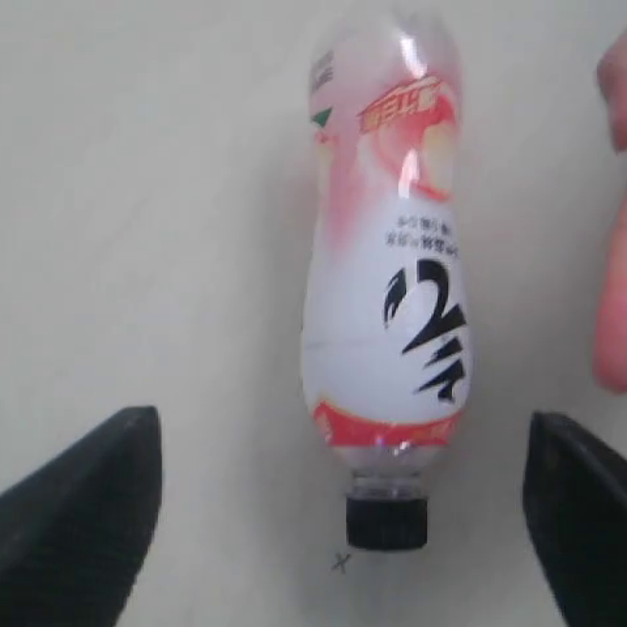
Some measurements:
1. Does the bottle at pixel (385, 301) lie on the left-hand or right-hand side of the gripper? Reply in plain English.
To grasp the bottle at pixel (385, 301), the jaws have to slide right.
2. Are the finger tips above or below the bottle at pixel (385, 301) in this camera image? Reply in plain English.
The finger tips appear below the bottle at pixel (385, 301) in the camera image.
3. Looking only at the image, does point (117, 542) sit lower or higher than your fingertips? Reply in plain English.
Point (117, 542) is lower in the image.
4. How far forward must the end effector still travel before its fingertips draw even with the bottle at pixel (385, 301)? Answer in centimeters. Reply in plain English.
Depth-wise, along the approach, the bottle at pixel (385, 301) lies in front of the fingers by 10.7 cm.
